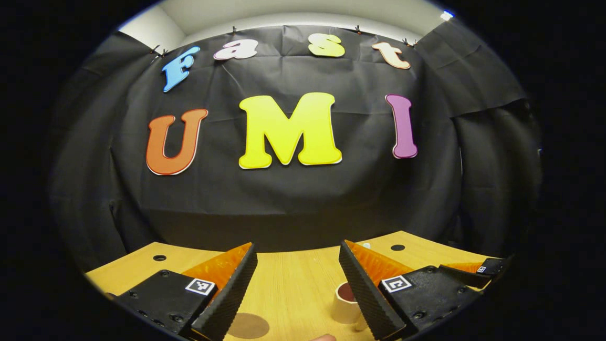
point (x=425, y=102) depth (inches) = 22.6
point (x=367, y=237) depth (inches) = 22.0
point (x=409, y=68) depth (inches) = 22.4
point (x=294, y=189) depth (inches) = 20.6
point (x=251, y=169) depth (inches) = 20.2
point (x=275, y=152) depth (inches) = 20.8
